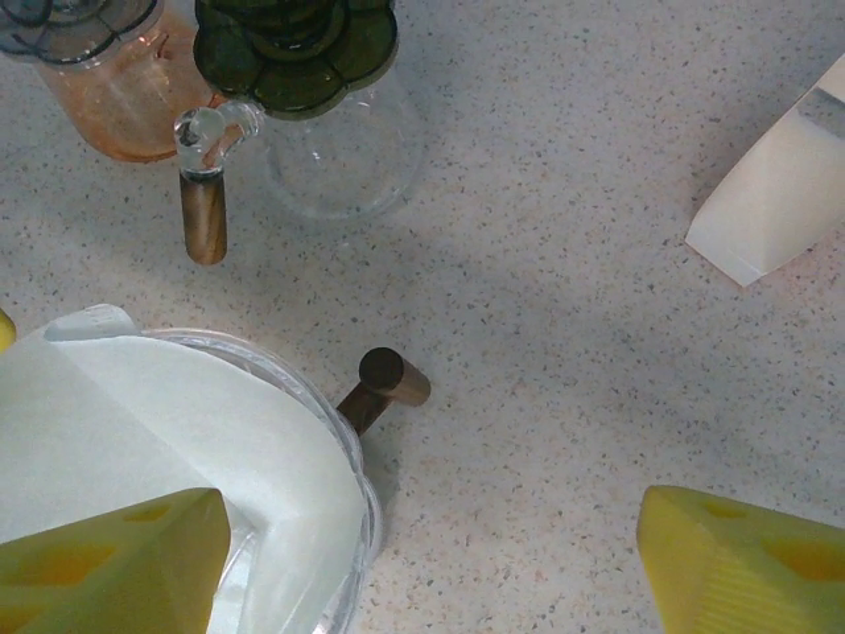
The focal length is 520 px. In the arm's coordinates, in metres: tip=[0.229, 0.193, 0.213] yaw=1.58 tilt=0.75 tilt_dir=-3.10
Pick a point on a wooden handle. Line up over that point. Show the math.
Wooden handle: pixel (203, 192)
Spot straight below the gripper: (440, 488)
Gap right in the image ≈ -0.113 m
Gap up in the image ≈ 0.139 m
Image right, in the arm's axes = (cos(yaw), sin(yaw)) = (cos(1.58), sin(1.58)) = (-0.009, 1.000)
Image up, in the arm's axes = (-sin(yaw), cos(yaw)) = (-1.000, -0.009)
Move = gap right × image right + gap up × image up = -0.113 × (-0.009, 1.000) + 0.139 × (-1.000, -0.009) = (-0.138, -0.114) m
Target = tip + move = (0.229, 0.193) + (-0.138, -0.114) = (0.091, 0.079) m
Distance to move = √((-0.138)² + (-0.114)²) = 0.179 m
Already lined up (within 0.02 m)? 0.179 ≥ 0.02, so no
